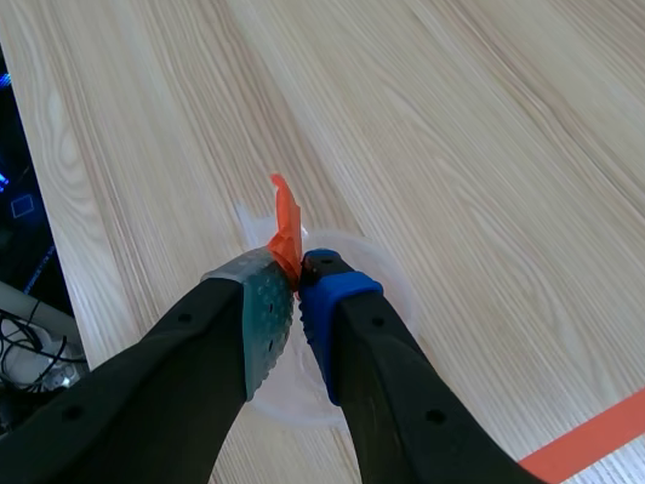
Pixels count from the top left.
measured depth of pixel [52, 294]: 96.1 cm
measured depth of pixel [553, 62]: 38.3 cm
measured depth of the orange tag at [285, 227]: 13.0 cm
